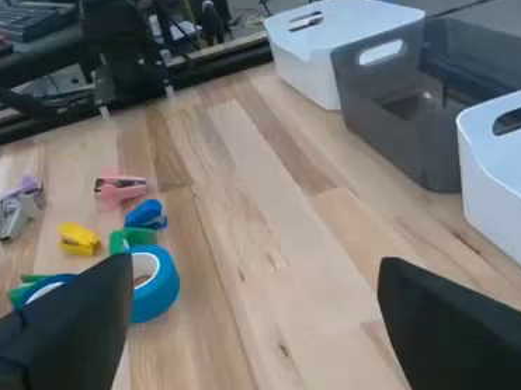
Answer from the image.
- Which horizontal direction should the blue tape roll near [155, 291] be moved so that it is in the centre of the image, not off to one side?
- right
- Is a 300 millimeters forward movement of the gripper going to undershoot the blue tape roll with the fingertips? Return a boolean.
- false
